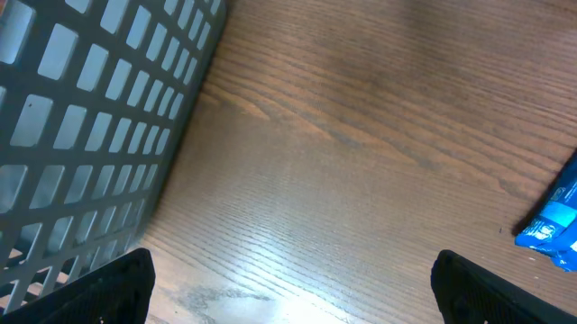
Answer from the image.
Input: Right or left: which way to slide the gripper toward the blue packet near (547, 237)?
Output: Right
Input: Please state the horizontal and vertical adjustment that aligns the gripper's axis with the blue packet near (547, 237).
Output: Right 23.5 cm, then down 10.5 cm
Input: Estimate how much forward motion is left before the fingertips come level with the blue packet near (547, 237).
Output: 13.7 cm
